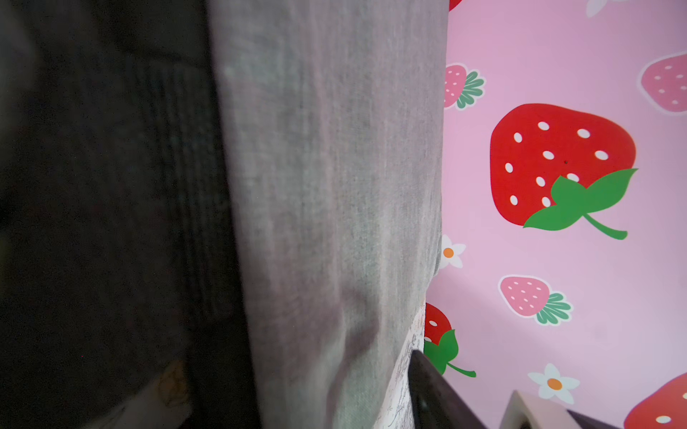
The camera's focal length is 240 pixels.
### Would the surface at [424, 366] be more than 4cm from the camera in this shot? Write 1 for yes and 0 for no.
1

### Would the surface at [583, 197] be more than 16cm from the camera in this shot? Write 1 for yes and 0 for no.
1

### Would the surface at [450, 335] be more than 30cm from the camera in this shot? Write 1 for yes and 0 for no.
1

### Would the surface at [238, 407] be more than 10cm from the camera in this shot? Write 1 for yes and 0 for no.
0

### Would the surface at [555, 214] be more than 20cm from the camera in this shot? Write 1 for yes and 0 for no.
1

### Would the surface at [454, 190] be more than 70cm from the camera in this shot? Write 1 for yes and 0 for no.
0

